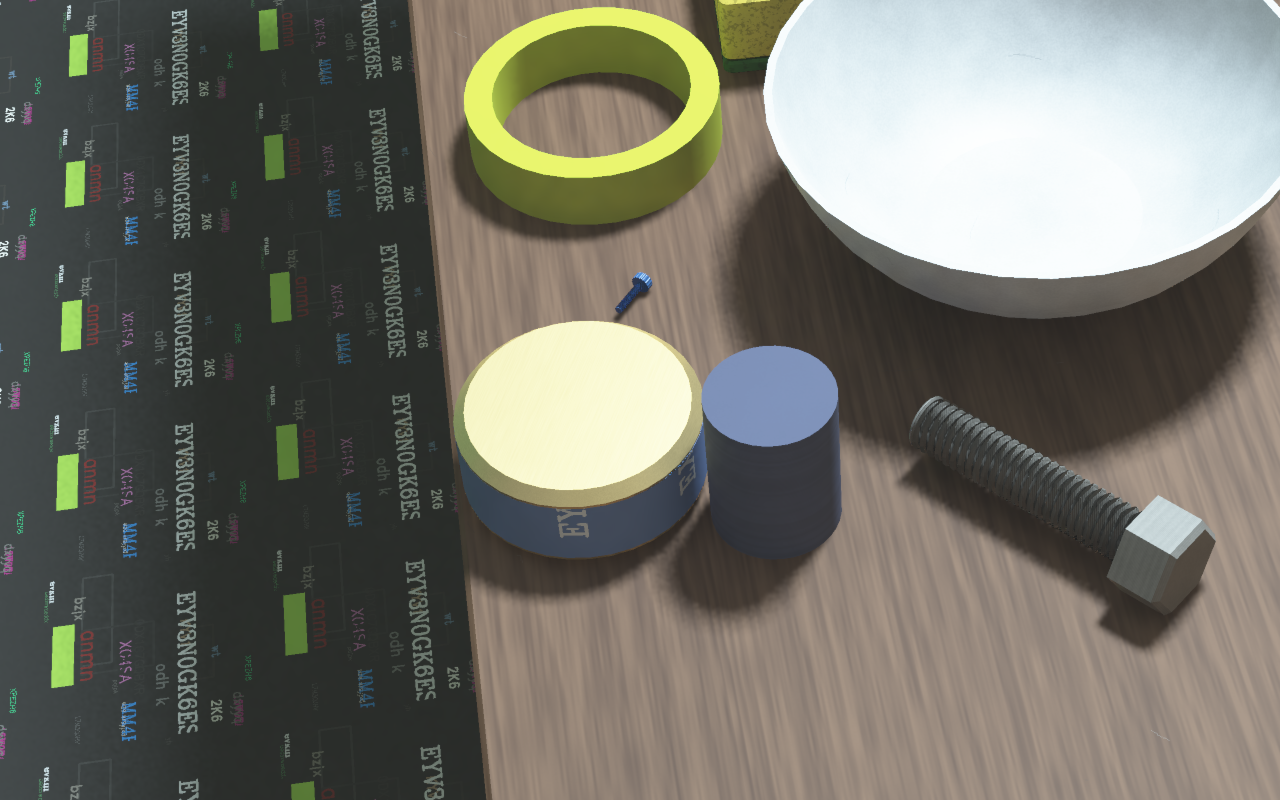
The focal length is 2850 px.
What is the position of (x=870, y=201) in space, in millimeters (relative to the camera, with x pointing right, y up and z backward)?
(85, 73, -1045)

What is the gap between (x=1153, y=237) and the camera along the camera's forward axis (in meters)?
1.032

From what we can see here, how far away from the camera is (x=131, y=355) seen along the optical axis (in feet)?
6.711

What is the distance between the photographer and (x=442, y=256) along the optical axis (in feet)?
3.477

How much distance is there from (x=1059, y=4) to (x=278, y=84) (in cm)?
124.5

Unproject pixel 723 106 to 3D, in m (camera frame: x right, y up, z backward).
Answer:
(0.032, 0.114, -1.105)

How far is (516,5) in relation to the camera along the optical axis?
1156 millimetres

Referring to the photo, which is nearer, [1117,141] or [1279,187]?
[1279,187]

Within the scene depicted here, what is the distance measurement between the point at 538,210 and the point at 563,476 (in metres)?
0.164

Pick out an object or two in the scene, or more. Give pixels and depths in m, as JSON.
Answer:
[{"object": "cylinder", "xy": [773, 451], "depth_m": 0.910}, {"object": "bowl", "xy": [1031, 141], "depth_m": 1.073}]

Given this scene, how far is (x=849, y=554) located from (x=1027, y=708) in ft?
0.279

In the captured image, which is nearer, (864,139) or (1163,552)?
(1163,552)

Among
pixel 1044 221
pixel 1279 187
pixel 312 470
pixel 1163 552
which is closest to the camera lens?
pixel 1163 552

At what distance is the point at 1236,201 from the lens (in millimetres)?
1012

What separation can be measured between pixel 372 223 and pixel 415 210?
0.034 meters

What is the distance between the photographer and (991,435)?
947mm

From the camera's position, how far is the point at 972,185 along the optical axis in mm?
1059

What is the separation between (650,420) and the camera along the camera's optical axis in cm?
94.9
